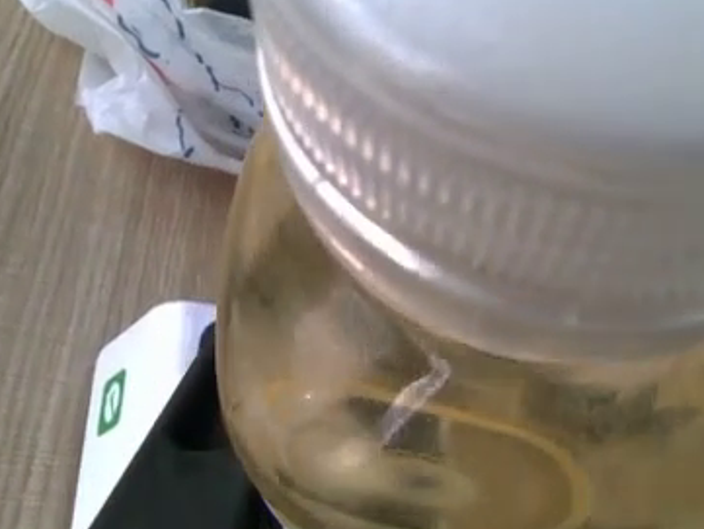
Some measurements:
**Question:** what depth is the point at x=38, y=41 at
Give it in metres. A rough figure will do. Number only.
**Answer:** 0.28

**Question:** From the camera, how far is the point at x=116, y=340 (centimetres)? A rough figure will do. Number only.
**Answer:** 22

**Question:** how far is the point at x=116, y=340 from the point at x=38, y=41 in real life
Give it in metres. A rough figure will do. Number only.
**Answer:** 0.14

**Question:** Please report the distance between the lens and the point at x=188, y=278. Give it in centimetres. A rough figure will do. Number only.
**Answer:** 27

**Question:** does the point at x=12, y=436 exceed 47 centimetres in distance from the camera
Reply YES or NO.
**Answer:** NO

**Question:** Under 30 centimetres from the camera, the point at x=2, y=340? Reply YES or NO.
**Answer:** YES

